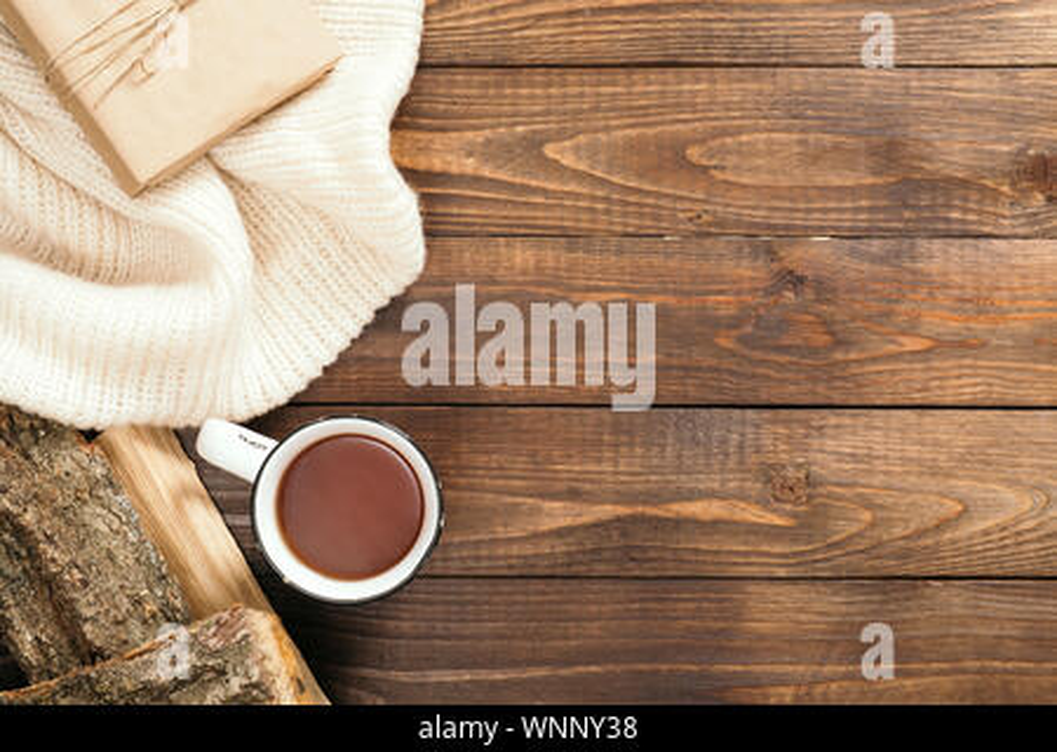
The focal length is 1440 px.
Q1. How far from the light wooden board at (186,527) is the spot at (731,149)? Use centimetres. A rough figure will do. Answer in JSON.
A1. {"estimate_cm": 32}

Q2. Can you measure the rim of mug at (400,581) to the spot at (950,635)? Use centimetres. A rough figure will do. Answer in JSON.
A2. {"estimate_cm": 27}

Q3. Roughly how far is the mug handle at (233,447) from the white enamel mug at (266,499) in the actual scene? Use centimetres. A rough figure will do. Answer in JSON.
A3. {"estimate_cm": 3}

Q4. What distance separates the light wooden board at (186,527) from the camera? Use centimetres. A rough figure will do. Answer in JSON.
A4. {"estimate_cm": 68}

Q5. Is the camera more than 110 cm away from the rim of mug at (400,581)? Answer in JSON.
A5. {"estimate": false}

